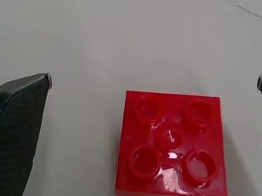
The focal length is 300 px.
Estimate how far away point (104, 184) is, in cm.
10.6
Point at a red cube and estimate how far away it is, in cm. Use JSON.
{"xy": [171, 150], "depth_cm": 8.8}
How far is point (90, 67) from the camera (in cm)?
13.7
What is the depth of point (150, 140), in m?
0.090
